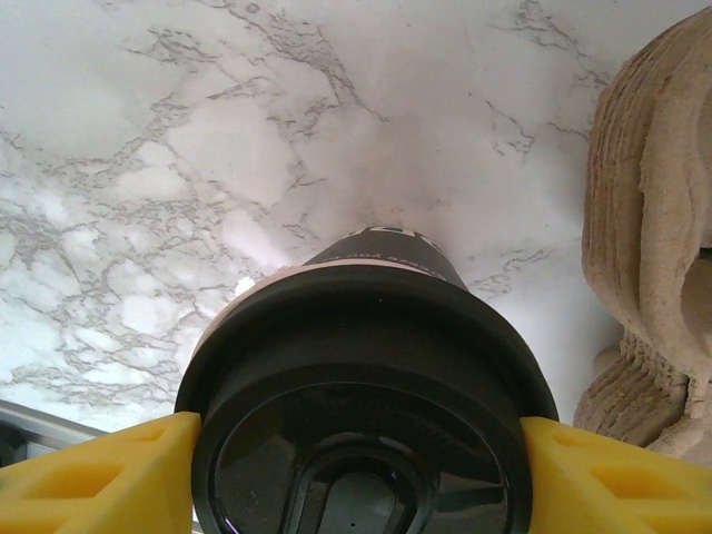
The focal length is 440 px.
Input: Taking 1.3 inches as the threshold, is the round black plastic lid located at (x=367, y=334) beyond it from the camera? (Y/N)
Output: Y
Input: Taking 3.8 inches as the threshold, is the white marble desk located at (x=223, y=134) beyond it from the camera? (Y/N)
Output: Y
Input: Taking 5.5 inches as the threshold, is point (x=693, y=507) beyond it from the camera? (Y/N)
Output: N
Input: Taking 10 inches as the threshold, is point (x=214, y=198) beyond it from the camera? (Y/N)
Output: N
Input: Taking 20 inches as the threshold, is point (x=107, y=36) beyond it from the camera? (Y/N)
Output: N
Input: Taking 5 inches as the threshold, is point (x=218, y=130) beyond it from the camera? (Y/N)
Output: Y
